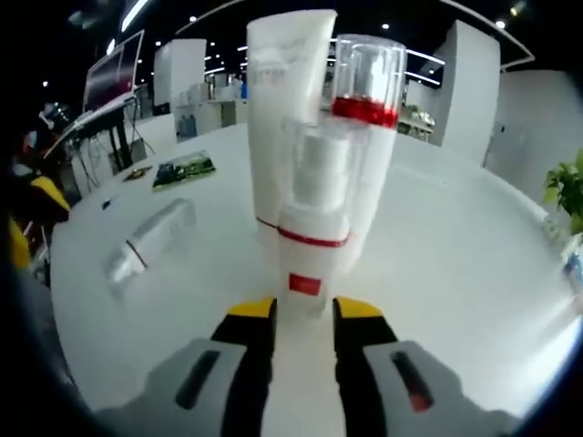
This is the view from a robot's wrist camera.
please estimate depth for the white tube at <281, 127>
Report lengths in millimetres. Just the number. 101
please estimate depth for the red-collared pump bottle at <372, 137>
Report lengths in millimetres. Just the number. 84
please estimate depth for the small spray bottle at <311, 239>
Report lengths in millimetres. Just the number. 68
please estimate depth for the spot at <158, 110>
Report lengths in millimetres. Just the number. 2907
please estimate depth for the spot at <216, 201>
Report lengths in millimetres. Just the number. 232
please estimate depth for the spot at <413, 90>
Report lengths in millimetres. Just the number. 3297
